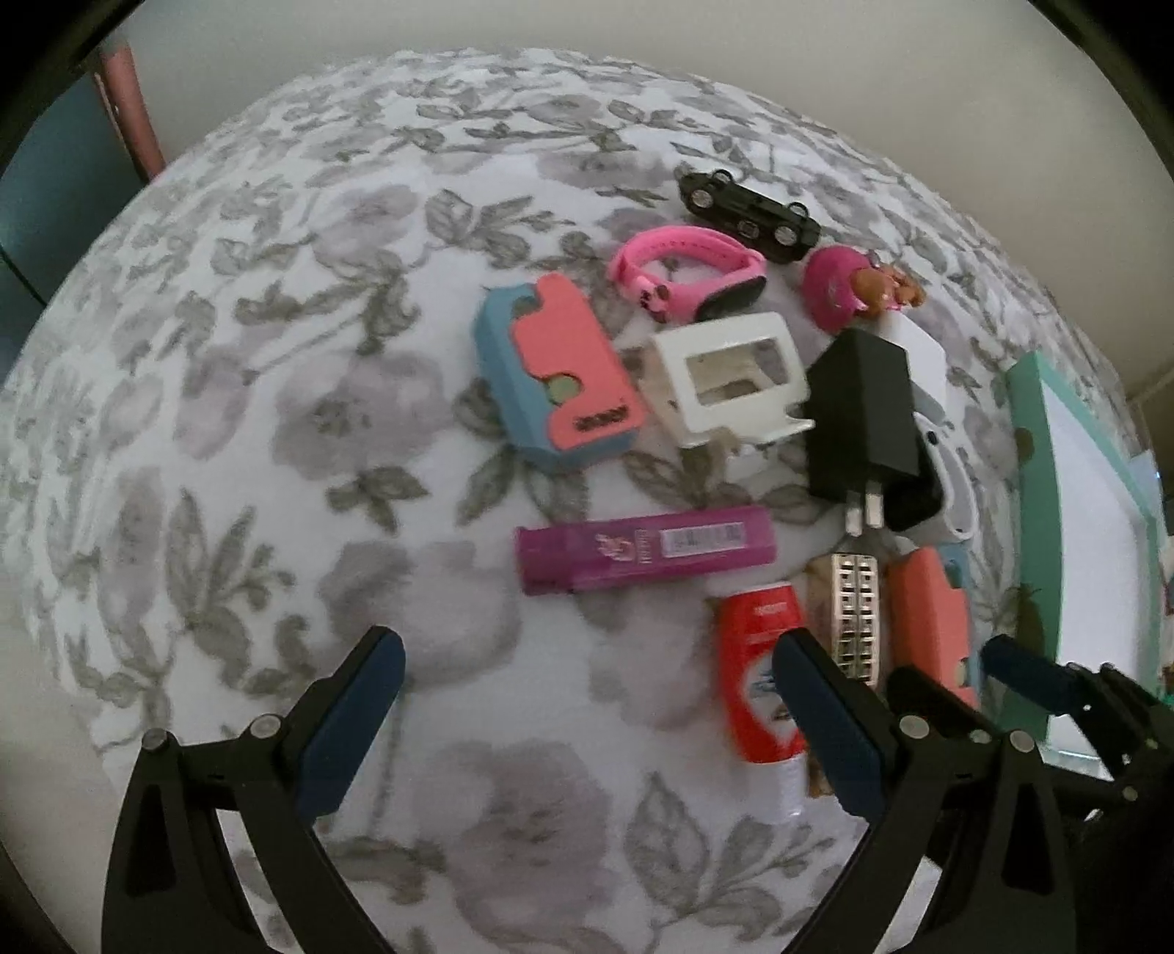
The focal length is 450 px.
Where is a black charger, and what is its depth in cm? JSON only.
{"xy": [866, 412], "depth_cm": 12.1}
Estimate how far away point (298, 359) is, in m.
0.156
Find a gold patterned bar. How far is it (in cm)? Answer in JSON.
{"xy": [852, 610], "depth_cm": 12.5}
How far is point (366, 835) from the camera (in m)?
0.103
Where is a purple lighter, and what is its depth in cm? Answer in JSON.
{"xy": [646, 549], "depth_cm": 13.1}
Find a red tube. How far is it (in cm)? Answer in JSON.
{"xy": [756, 676], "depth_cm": 11.5}
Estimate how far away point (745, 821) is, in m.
0.114
